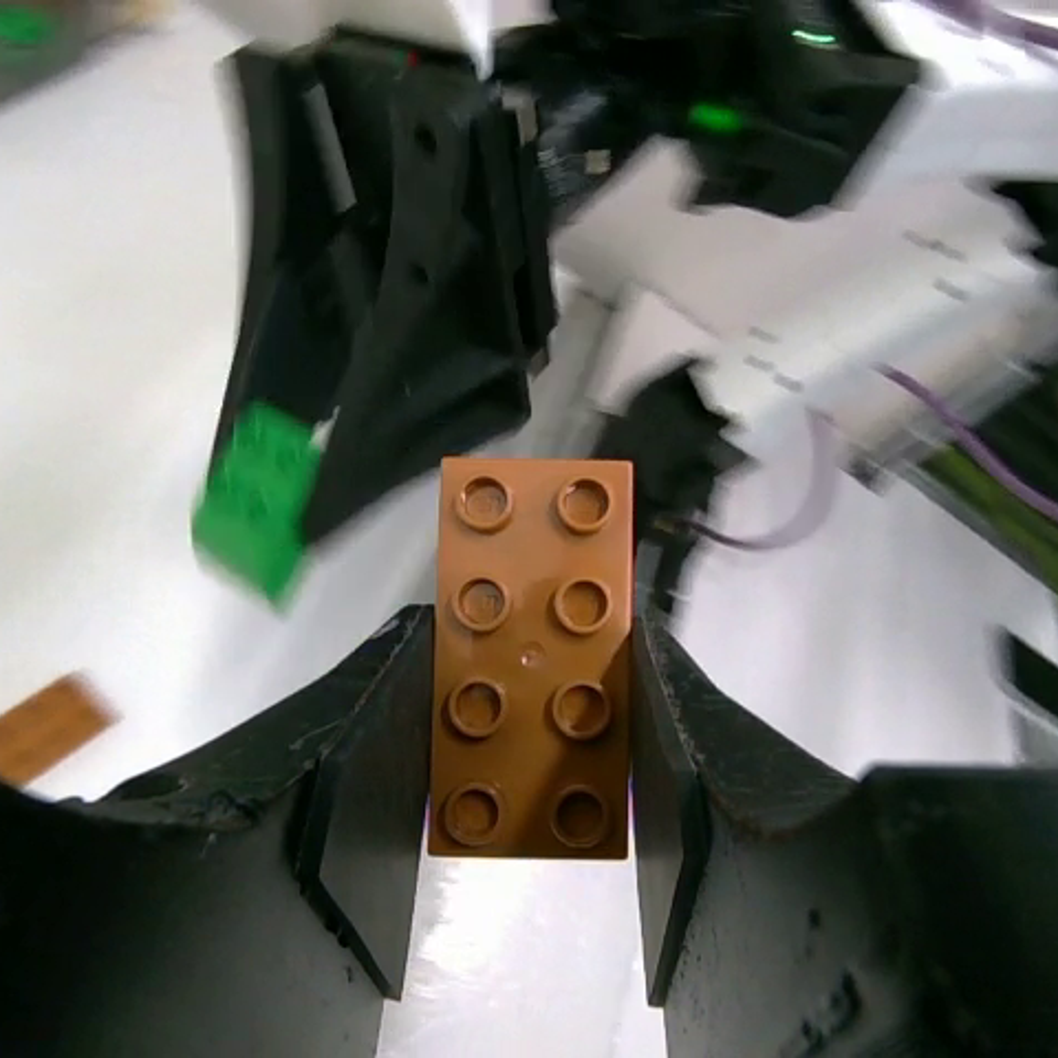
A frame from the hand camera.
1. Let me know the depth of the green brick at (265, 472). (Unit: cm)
About 24.0 cm
